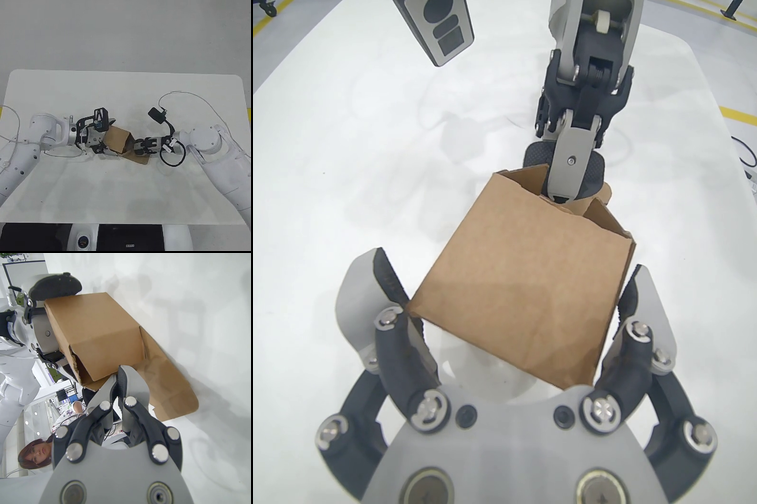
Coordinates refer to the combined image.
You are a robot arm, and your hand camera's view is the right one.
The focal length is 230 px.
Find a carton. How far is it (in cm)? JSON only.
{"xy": [533, 258], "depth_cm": 10.3}
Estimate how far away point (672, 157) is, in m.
0.264
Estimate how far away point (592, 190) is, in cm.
16.4
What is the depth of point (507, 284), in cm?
9.8
